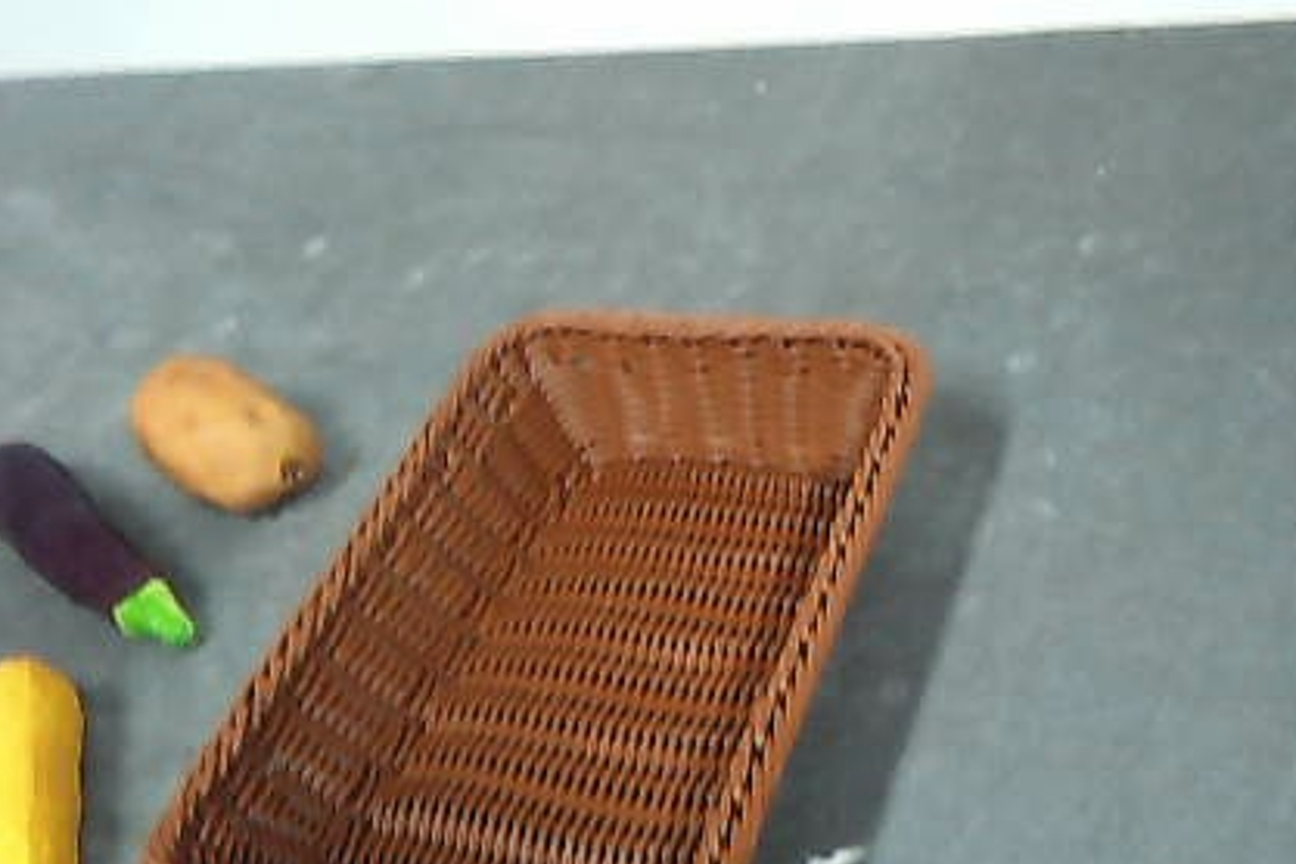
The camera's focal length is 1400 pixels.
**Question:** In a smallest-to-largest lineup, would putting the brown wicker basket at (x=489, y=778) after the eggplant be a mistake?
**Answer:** no

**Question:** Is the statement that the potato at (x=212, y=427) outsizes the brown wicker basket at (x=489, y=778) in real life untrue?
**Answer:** yes

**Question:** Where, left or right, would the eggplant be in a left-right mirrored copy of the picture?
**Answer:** right

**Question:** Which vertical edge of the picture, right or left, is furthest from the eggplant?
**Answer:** right

